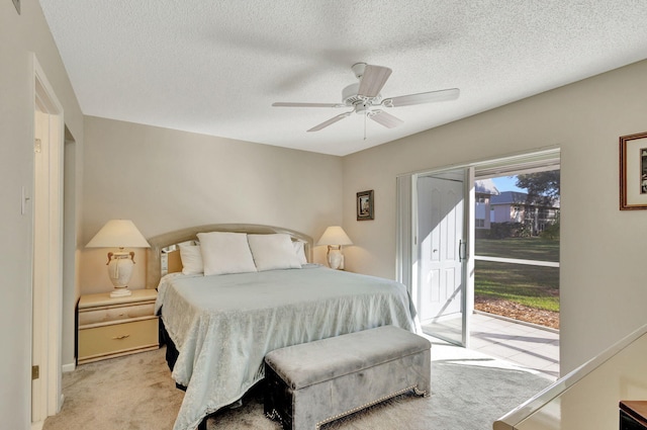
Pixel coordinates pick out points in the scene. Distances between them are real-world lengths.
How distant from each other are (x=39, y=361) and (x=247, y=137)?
3049mm

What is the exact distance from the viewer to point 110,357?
3.01 meters

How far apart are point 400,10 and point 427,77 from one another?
2.83 ft

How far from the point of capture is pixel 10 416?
4.06 ft

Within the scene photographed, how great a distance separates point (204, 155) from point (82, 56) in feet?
6.26

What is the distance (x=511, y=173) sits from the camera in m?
4.54

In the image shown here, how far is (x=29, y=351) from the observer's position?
1468mm

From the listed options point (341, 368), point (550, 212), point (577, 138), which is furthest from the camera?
point (550, 212)

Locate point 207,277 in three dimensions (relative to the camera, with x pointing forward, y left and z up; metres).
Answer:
(3.26, 1.21, -0.65)

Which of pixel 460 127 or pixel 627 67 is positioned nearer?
pixel 627 67

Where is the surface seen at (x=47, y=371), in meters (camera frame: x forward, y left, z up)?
(2.07, 1.83, -1.04)

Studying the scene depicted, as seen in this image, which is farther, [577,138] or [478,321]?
[478,321]

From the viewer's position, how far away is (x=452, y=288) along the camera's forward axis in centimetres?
411

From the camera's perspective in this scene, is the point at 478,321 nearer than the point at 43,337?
No

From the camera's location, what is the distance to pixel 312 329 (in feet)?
7.80

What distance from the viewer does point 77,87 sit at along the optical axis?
269 centimetres

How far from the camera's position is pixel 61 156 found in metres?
2.14

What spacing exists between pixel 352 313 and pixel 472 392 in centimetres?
113

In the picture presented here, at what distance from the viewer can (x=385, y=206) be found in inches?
175

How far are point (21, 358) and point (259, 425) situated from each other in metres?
1.37

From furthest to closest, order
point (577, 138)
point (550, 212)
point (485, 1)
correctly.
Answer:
point (550, 212)
point (577, 138)
point (485, 1)

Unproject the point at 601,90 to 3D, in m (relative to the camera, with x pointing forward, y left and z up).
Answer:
(2.39, -2.13, 0.95)

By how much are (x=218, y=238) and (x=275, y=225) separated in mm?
1088
